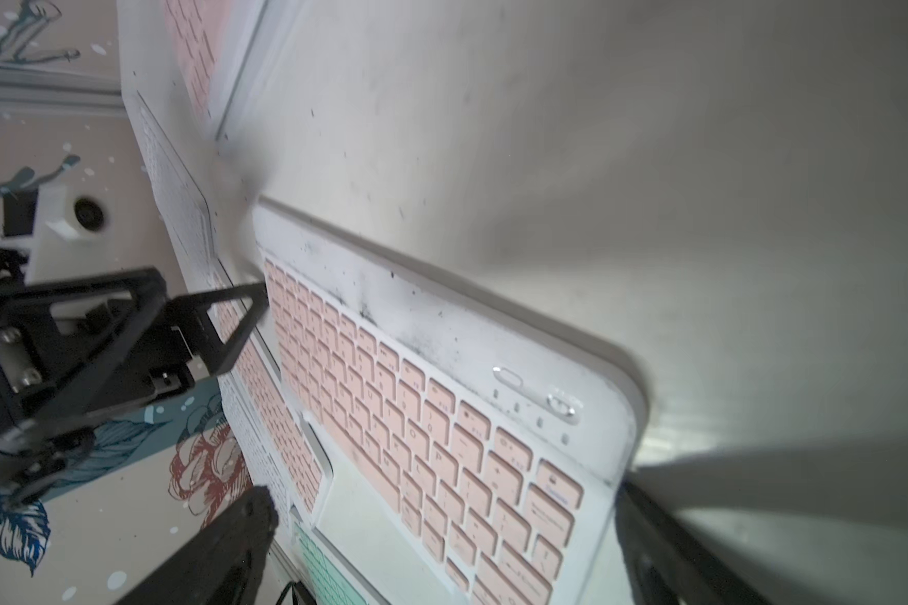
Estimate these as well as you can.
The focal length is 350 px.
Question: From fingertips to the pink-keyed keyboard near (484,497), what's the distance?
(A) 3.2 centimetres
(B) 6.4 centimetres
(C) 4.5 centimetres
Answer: C

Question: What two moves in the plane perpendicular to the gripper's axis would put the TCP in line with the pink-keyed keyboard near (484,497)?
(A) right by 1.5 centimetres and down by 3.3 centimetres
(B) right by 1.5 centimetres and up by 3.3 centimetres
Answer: A

